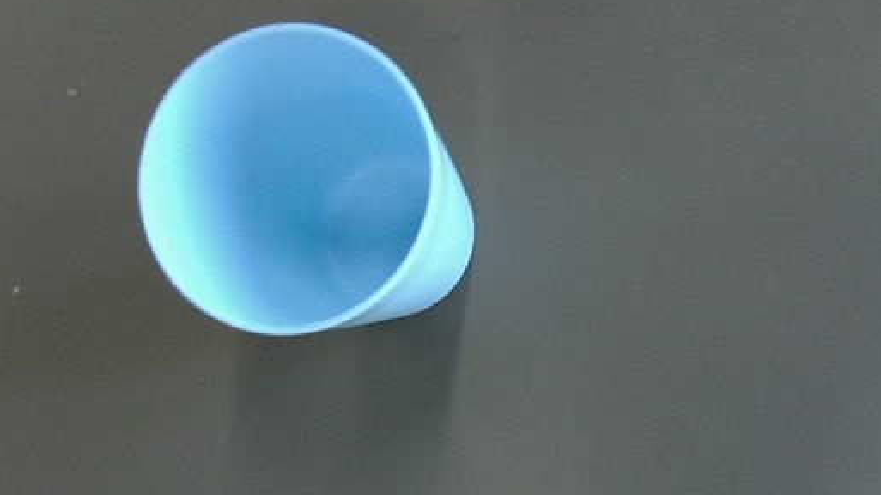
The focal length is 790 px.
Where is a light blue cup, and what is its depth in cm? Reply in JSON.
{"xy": [306, 201], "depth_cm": 26.7}
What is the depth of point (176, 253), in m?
0.201
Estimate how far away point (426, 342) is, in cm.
27.0
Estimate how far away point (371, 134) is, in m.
0.252
